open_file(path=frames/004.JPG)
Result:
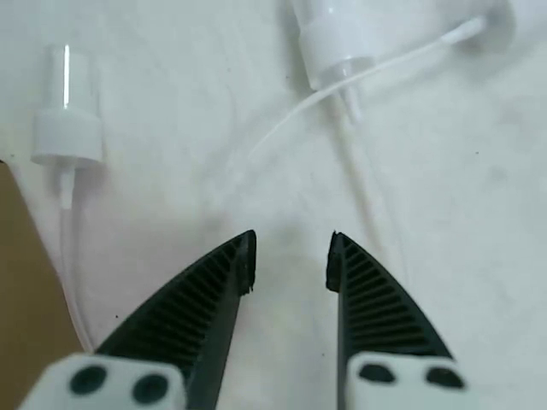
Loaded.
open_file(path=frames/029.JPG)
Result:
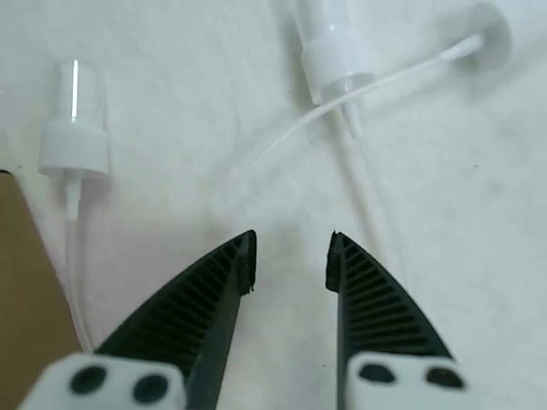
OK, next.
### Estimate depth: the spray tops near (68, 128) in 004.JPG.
13.6 cm

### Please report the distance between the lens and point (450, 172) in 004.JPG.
14.5 cm

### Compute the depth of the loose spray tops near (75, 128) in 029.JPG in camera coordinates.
14.0 cm

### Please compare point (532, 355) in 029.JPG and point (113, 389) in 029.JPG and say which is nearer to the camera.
Point (113, 389) in 029.JPG

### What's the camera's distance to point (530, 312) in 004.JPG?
14.0 cm

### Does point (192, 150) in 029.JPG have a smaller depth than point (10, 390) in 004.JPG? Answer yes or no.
No

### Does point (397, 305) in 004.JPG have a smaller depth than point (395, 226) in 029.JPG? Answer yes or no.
Yes

